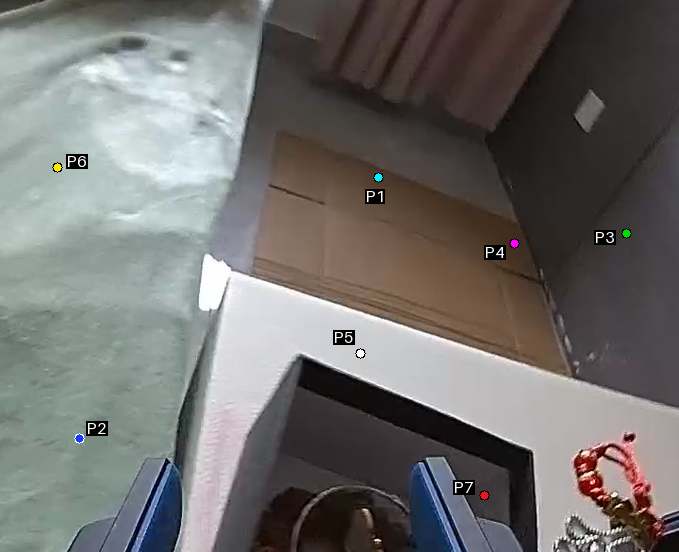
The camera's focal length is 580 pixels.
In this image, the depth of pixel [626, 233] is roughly 109.9 cm.
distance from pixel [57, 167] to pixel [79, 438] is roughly 17.5 cm
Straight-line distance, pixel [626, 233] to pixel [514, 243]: 35.6 cm.
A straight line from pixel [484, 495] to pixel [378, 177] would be 120.1 cm long.
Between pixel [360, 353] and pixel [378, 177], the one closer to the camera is pixel [360, 353].
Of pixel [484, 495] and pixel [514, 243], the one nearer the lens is pixel [484, 495].
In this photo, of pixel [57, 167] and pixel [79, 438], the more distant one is pixel [57, 167].
